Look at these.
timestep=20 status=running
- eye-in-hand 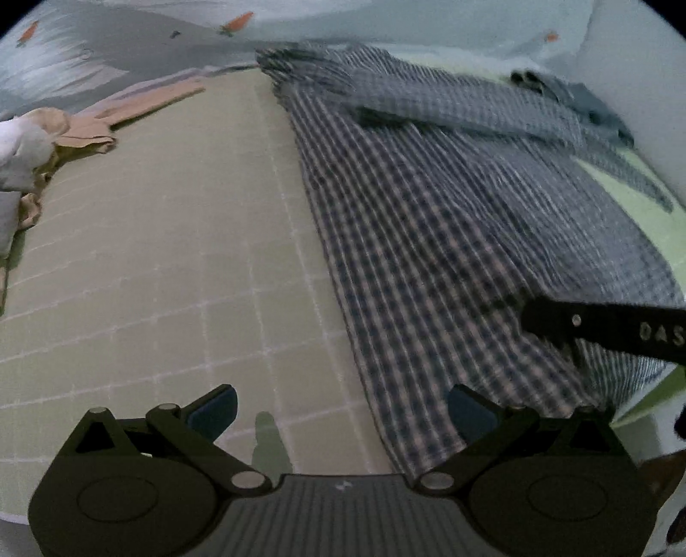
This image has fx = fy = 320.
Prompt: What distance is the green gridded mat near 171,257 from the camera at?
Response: It's about 23.5 cm away.

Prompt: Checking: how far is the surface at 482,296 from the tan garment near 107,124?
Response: Roughly 58.0 cm.

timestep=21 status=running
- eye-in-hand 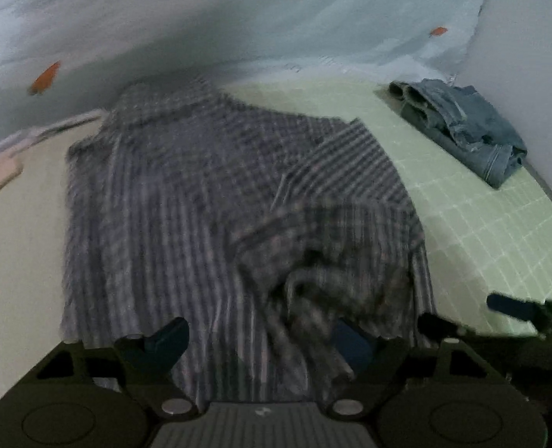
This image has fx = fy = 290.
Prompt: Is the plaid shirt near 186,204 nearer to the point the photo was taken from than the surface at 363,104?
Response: Yes

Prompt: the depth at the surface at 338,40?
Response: Close to 47.4 cm.

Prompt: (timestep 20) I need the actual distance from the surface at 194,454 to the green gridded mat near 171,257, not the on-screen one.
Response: About 21.3 cm, straight-line.

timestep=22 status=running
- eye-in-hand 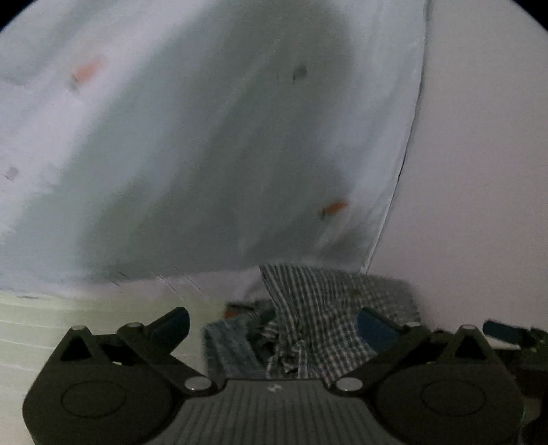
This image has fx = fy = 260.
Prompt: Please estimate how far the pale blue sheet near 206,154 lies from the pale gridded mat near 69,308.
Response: Looks like 33.1 cm.

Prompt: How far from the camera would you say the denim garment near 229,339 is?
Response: 26.6 cm.

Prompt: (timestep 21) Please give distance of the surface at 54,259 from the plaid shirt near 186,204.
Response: That's roughly 15.1 cm.

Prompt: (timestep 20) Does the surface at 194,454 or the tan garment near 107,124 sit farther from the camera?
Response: That's the tan garment near 107,124.

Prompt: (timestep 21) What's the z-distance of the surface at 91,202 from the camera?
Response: I'd estimate 22.8 cm.

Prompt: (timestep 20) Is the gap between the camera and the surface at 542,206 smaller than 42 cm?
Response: Yes

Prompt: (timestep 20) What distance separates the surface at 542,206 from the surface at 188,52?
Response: The distance is about 66.4 cm.

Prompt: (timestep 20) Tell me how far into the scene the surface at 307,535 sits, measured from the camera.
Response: That's 4.3 cm.

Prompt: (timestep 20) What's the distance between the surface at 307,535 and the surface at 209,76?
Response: They're about 70.2 cm apart.

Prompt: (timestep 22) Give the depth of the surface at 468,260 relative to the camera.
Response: The surface at 468,260 sits about 31.6 cm away.

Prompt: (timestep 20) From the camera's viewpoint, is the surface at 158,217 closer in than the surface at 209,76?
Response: Yes

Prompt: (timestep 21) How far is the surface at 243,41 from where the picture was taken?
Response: The camera is 41.3 cm from the surface at 243,41.

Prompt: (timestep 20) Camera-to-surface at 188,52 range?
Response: Estimated at 41.8 cm.

